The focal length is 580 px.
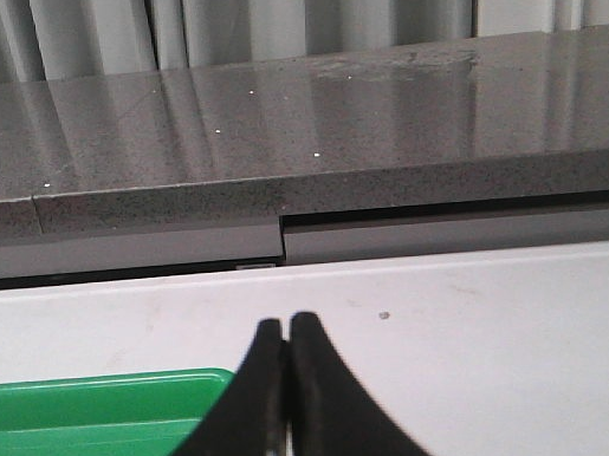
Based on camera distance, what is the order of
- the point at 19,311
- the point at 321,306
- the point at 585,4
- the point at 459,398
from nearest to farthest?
1. the point at 459,398
2. the point at 321,306
3. the point at 19,311
4. the point at 585,4

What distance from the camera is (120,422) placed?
401 mm

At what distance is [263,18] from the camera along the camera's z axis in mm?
1118

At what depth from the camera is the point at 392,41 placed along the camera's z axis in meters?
1.110

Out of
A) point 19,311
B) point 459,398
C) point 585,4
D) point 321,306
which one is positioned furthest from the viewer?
point 585,4

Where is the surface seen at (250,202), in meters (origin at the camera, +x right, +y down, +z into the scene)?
(-0.050, -0.023, 0.533)

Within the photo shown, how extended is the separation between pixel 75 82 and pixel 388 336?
0.861 m

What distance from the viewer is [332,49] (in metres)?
1.155

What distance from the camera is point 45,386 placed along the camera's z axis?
0.402 meters

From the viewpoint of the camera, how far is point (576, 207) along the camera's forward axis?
554 millimetres

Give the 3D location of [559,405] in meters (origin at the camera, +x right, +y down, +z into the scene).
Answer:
(0.163, 0.113, 0.387)

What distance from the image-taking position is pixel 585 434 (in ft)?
1.200

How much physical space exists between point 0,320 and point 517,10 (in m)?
0.976

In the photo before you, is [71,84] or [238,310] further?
[71,84]

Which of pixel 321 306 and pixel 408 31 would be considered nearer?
pixel 321 306

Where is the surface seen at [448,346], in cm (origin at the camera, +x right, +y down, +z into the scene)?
(10.7, 8.8, 44.6)

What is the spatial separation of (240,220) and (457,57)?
0.548 meters

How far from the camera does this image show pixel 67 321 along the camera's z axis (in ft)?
1.706

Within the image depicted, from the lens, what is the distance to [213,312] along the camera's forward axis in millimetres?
512

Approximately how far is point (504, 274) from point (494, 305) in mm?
50

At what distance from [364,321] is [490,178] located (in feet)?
0.561

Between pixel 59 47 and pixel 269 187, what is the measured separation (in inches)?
31.01

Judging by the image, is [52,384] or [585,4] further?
[585,4]
